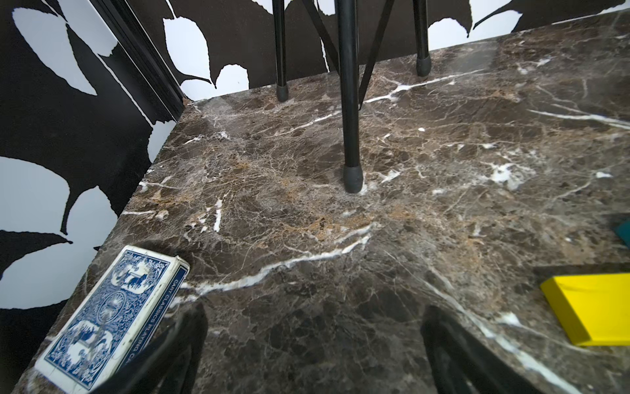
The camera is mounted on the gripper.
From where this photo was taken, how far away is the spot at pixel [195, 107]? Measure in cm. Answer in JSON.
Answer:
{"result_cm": 38.7}
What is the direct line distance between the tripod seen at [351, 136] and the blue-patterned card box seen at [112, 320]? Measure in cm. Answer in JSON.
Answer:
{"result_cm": 21.9}
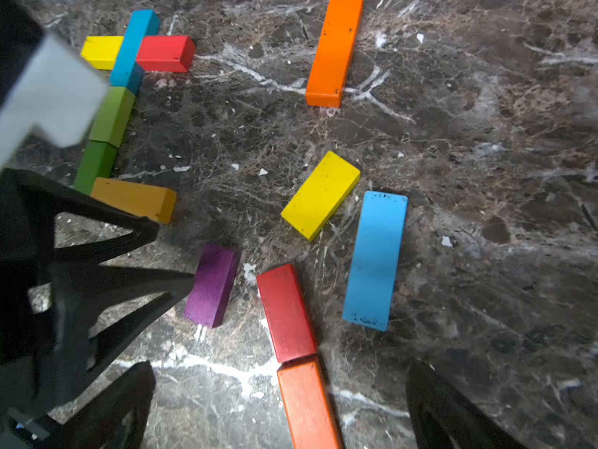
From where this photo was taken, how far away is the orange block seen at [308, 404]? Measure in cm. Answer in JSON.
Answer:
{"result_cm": 16.6}
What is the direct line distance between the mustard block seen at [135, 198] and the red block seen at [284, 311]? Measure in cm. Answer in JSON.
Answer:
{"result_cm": 17.0}
